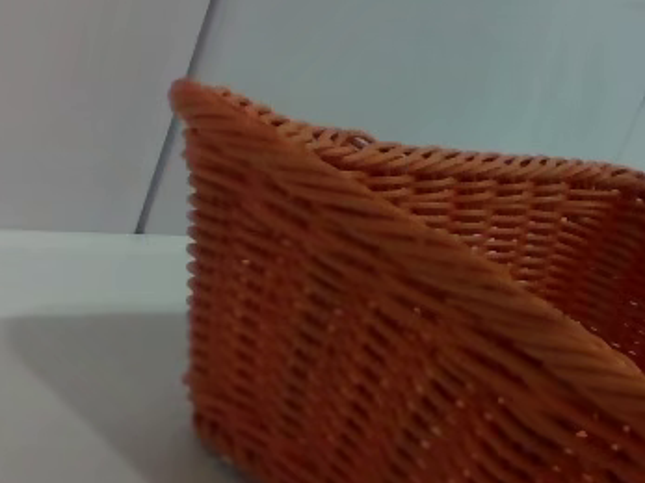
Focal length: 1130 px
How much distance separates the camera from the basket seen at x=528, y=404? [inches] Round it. Depth: 11 inches.
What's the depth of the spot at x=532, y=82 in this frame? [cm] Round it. The spot at x=532, y=82 sits about 68 centimeters away.
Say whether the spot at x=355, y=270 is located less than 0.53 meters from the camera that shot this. yes
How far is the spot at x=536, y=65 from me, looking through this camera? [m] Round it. Approximately 0.67 meters.
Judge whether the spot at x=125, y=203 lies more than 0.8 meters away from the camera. no
